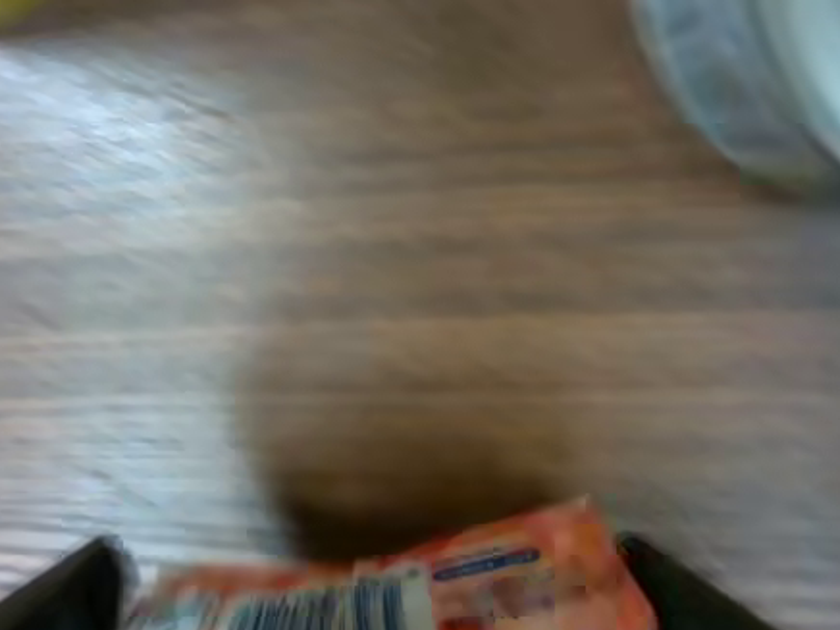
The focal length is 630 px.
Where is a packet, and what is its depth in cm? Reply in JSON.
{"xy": [505, 609], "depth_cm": 7.4}
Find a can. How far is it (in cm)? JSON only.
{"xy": [829, 87], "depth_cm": 8.3}
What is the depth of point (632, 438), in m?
0.10
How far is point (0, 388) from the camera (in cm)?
12.0
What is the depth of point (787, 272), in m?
0.09
